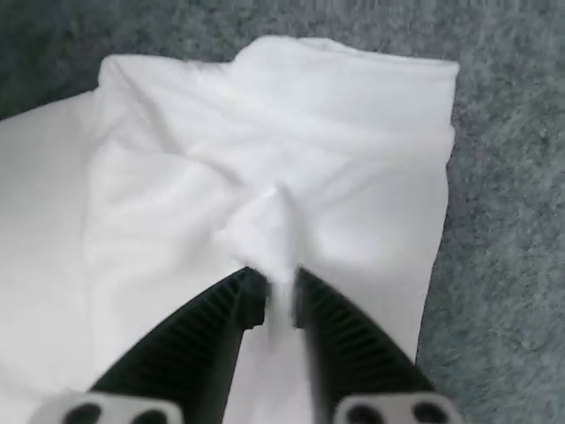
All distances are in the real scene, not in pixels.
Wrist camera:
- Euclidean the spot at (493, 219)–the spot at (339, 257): 7cm
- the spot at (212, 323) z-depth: 10cm
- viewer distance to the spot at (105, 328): 15cm
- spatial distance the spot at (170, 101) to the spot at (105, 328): 9cm
